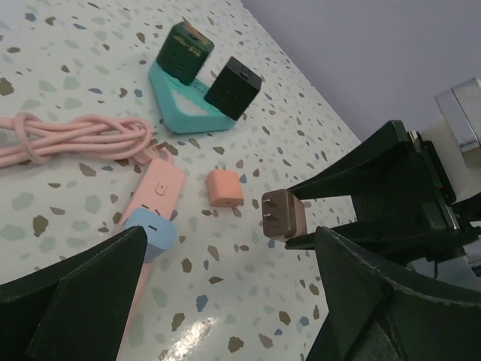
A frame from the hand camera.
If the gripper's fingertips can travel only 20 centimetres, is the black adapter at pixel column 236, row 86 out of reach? yes
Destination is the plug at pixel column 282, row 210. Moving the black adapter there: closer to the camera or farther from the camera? closer
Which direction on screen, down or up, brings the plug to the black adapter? up
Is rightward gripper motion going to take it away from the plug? no
